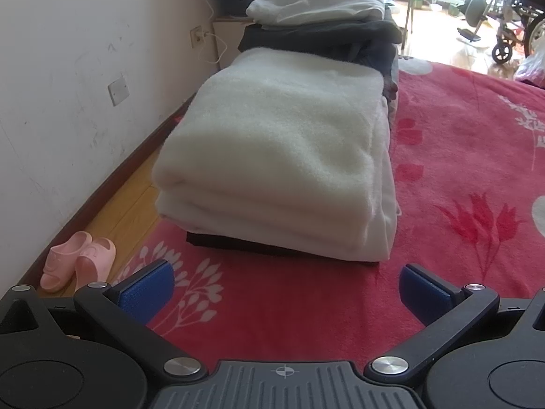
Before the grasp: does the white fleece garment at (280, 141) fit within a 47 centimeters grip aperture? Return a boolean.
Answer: true
